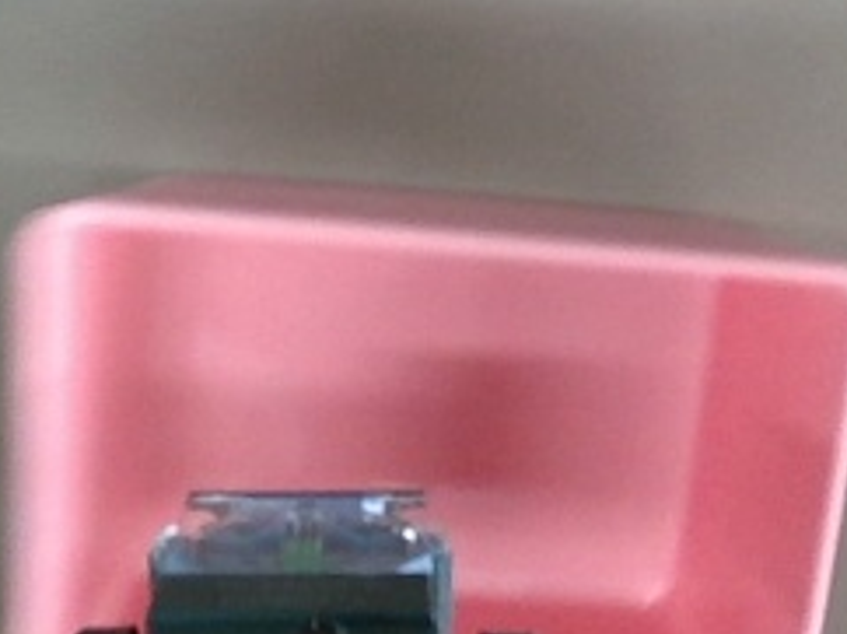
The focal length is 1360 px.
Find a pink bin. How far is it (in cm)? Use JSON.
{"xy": [617, 394], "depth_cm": 30.8}
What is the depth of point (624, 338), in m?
0.305
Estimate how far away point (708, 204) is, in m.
0.301
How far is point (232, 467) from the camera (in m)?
0.308
